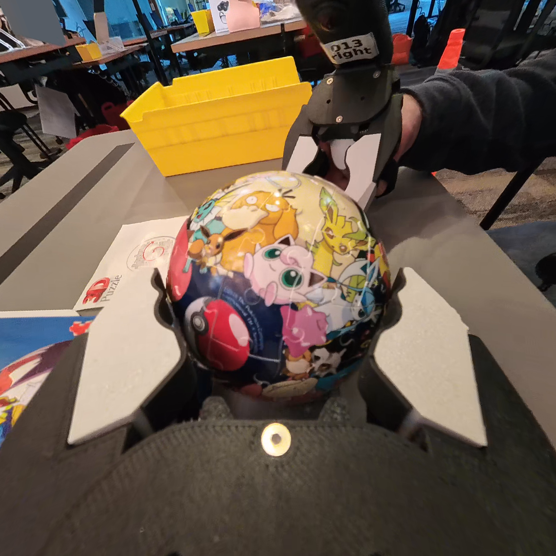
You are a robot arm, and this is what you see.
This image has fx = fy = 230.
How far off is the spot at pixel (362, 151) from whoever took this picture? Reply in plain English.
The spot at pixel (362, 151) sits 0.191 m from the camera.
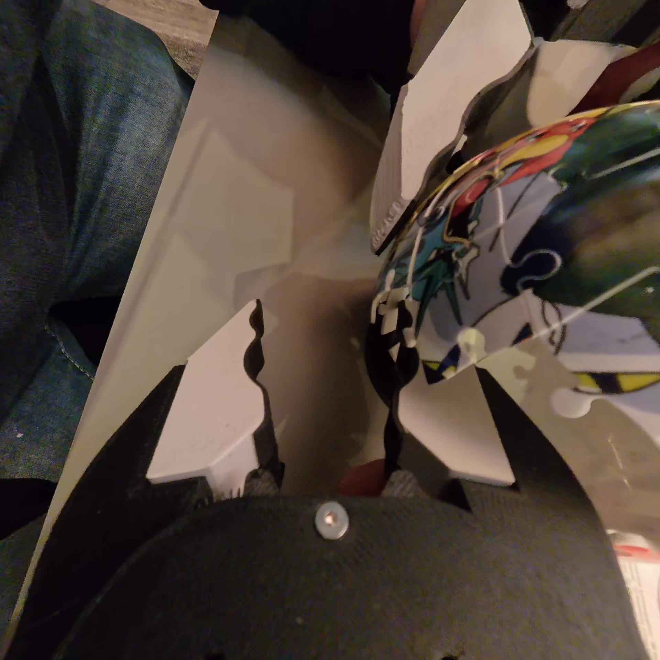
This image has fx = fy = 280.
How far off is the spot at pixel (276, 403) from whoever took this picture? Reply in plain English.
The spot at pixel (276, 403) sits 0.147 m from the camera.
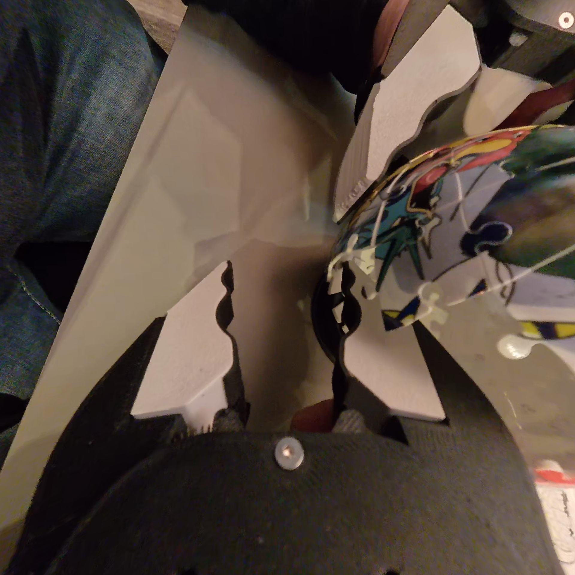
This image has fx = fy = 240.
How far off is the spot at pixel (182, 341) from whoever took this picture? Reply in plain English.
The spot at pixel (182, 341) sits 0.080 m from the camera.
